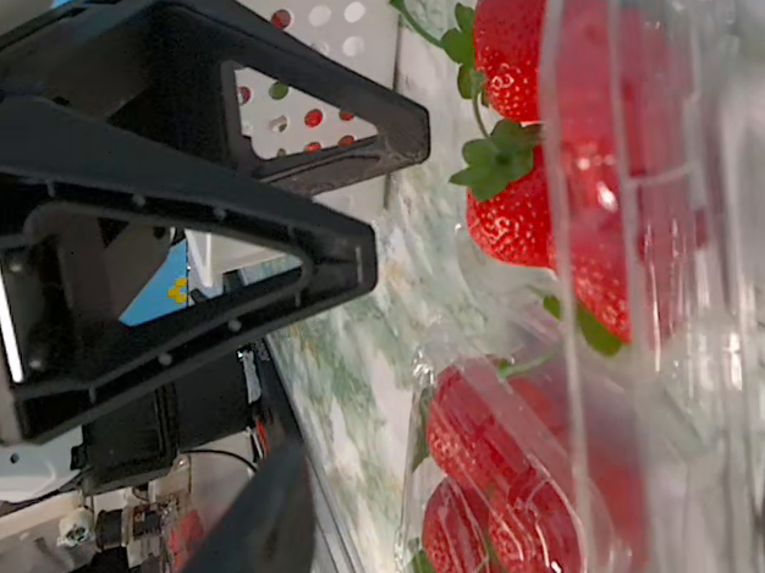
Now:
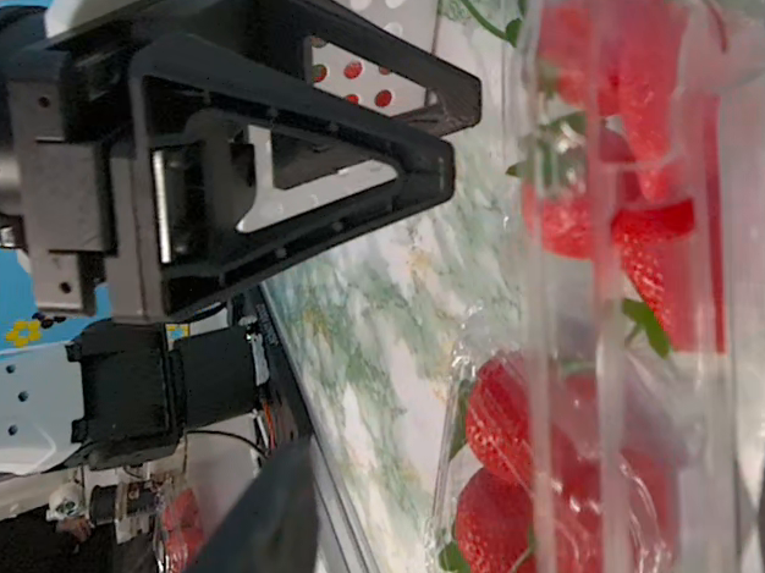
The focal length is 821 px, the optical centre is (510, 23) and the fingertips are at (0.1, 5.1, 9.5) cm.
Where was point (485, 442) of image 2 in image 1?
[444, 449]
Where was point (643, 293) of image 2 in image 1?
[585, 295]
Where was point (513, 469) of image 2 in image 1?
[469, 474]
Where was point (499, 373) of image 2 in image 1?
[456, 380]
